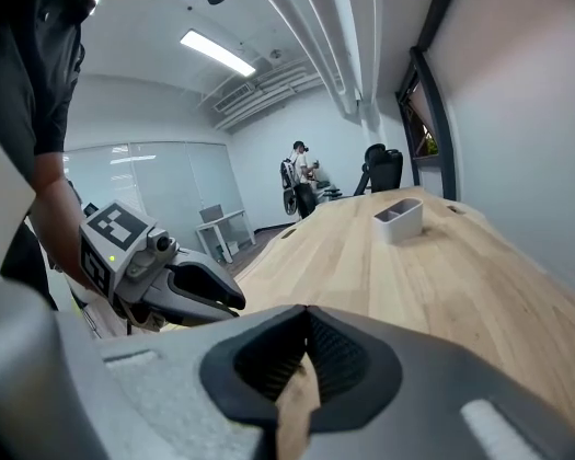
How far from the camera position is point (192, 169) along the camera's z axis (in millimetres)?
2889

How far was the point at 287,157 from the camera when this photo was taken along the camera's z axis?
3.304 m

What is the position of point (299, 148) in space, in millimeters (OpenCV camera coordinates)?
(209, -1568, 2949)

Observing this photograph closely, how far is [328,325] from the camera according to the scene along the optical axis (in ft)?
0.273

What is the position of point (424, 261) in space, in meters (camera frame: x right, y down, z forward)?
(0.270, 0.066, 0.262)

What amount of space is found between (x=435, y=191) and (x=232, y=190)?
3813 millimetres

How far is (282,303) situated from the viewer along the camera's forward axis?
11.91 inches

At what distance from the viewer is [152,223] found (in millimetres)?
174

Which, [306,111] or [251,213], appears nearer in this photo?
[306,111]

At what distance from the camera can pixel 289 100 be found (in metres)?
2.853

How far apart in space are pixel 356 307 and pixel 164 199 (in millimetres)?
3154

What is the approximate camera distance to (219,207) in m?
2.919

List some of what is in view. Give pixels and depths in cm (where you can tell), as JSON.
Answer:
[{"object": "person", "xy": [297, 176]}, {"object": "small white tray", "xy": [400, 218], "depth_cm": 34.6}]

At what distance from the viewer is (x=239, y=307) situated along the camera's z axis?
0.620 feet

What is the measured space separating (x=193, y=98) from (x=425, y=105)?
13.408 ft

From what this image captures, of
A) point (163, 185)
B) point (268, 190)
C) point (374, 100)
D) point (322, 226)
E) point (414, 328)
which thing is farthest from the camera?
point (268, 190)

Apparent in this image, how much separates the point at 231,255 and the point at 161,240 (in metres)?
3.290

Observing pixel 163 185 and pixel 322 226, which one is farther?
pixel 163 185
